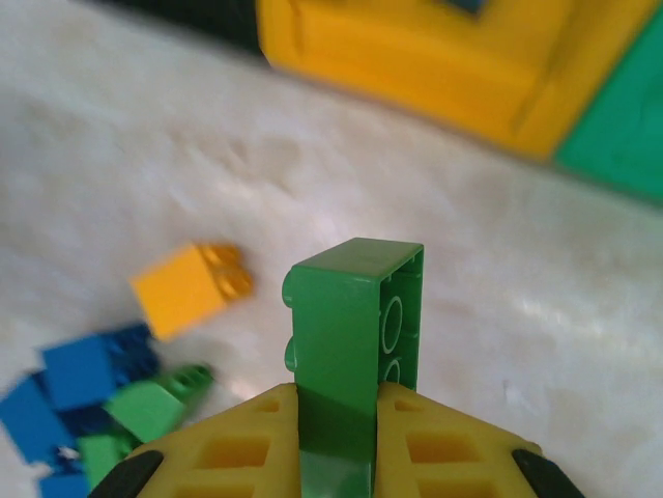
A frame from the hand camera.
Which way the yellow lego @ (194, 284) moves to reach the blue lego @ (90, 367), left or right in the image: left.
To be in the horizontal centre of the wrist-camera image, the green lego @ (150, 409) would need to be nudged to the right.
For the yellow lego @ (194, 284) versus the blue lego @ (90, 367) in the camera frame, the vertical direction is up.
the on-screen vertical direction for getting the green lego @ (150, 409) to the yellow lego @ (194, 284) is up
